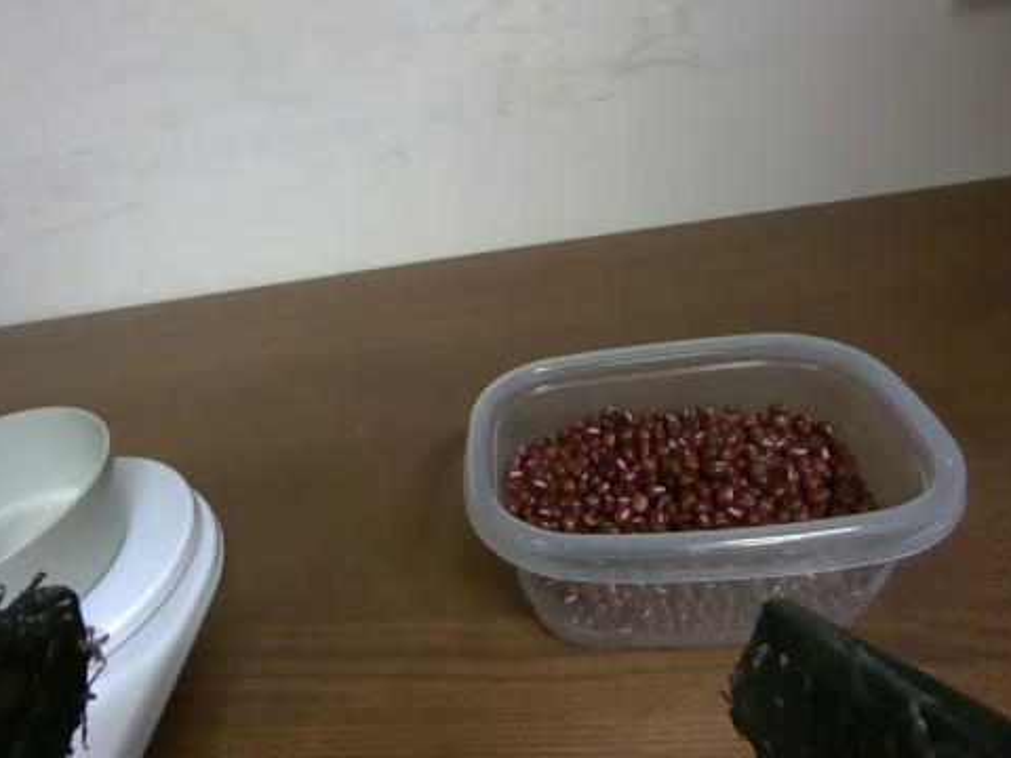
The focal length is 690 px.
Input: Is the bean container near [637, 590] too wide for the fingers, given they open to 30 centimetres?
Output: no
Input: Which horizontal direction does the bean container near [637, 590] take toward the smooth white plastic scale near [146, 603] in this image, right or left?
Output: left
